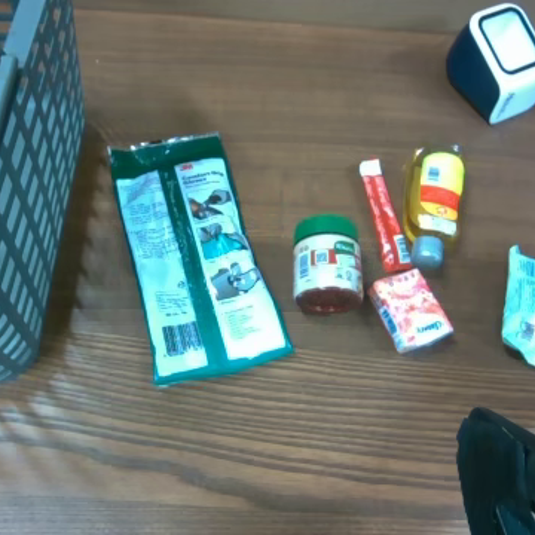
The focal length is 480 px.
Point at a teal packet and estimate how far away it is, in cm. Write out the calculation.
Location: (211, 311)
Edges: (134, 268), (249, 244)
Apparent span = sqrt((249 - 134)^2 + (268 - 244)^2) = 117 px
Physical span: about 12.5 cm
Depth = focal length * physical span / apparent span = 480 * 12.5 / 117 = 51.3 cm
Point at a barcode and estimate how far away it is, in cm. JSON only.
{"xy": [182, 335], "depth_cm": 47.5}
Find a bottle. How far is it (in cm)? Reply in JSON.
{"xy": [436, 173], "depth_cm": 53.9}
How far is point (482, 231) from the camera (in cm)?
55.9
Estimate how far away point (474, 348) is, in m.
0.495
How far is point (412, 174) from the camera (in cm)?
56.2
